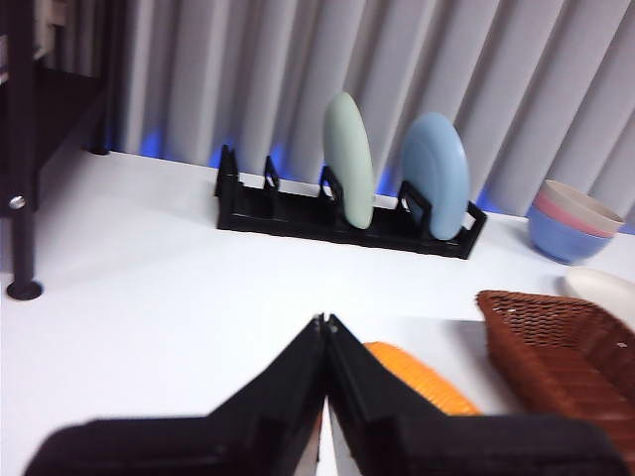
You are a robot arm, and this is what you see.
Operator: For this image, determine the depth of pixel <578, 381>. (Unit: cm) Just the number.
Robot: 48.7
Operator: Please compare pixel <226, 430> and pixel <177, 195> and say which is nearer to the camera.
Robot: pixel <226, 430>
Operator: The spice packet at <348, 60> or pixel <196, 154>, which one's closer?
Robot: Not in the image
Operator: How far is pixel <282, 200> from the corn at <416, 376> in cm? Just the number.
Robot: 37.7
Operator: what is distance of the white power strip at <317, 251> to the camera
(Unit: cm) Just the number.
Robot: No white power strip in this image
